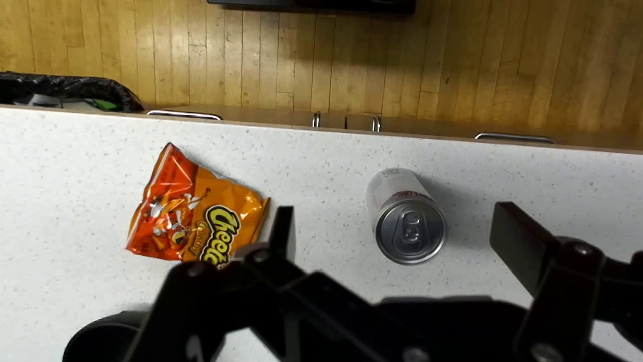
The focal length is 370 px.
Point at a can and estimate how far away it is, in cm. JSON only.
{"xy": [405, 211], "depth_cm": 27.0}
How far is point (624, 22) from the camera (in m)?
1.111
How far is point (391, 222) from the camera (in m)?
0.269
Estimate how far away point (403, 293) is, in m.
0.401
